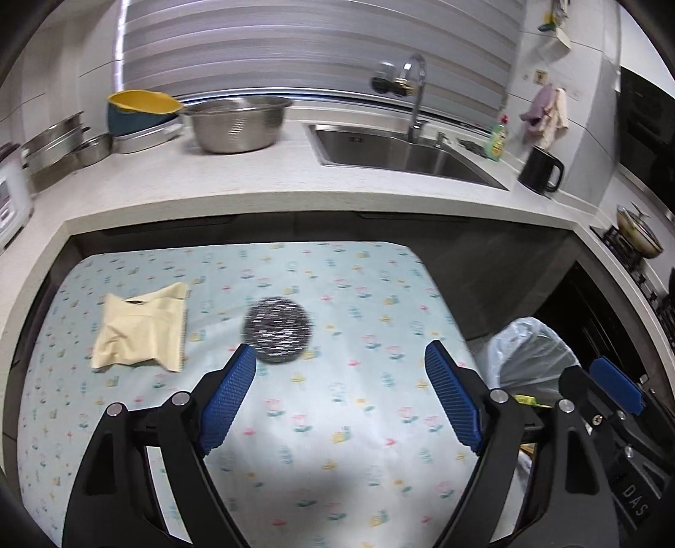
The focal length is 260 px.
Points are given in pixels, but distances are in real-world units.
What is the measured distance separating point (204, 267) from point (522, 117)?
48.59 inches

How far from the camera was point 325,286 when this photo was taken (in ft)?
1.168

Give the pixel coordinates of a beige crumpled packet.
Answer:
[141,333]

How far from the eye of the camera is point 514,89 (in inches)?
30.94

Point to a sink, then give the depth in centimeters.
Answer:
[405, 156], 86.9 centimeters

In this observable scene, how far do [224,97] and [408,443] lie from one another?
1051 millimetres

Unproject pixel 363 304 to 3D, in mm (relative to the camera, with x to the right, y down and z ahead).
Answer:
(32, 40, 341)

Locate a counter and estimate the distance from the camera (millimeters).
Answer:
(274, 177), 436 millimeters

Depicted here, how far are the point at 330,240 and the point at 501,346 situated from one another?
35.7 cm

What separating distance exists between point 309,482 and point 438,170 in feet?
3.325

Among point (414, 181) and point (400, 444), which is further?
point (414, 181)

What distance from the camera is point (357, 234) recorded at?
1.675ft

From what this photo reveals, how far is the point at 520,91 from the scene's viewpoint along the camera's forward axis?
29.84 inches

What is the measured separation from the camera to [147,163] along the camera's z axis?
0.467 m

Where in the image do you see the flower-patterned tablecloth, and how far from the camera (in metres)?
(338, 464), 0.194 metres

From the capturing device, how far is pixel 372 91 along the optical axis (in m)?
0.821

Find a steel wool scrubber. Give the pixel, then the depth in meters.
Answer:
[277,330], 0.256 meters

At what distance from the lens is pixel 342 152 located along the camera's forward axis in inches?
33.17

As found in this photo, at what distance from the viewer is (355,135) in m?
0.823

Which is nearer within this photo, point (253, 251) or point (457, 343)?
point (457, 343)

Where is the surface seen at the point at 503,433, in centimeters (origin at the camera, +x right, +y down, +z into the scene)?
(4.6, 4.5, 5.2)

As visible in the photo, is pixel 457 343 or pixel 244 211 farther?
pixel 244 211
